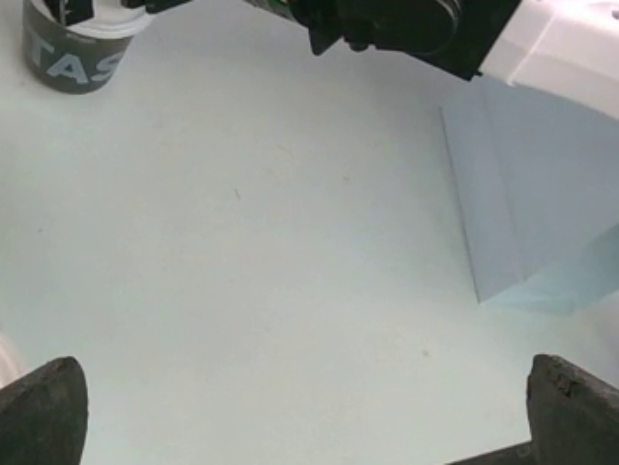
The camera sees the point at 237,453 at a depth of 20 inches.
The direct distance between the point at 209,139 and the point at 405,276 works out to 8 inches.
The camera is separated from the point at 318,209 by 24 inches.
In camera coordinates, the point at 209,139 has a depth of 24 inches.
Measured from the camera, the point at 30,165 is 21 inches away.
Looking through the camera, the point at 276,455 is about 20 inches away.
